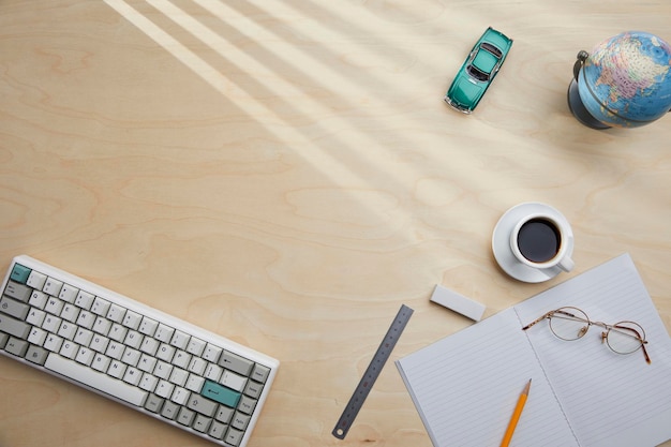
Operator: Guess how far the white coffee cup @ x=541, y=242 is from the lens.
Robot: About 0.837 meters.
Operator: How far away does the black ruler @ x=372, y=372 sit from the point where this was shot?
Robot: About 0.854 meters.
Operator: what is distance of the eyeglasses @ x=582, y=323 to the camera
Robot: About 0.852 meters.
